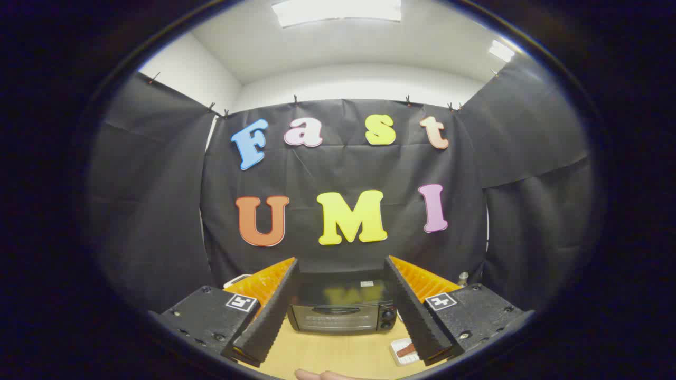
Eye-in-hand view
- camera depth of the toaster oven seen at (343, 307) (m): 0.396
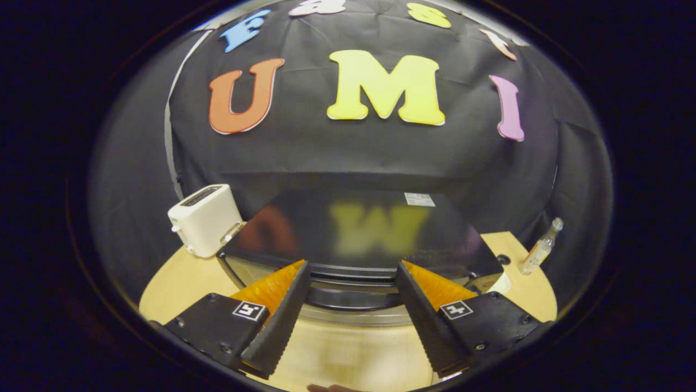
- camera depth of the black toaster oven seen at (354, 228) (m): 0.204
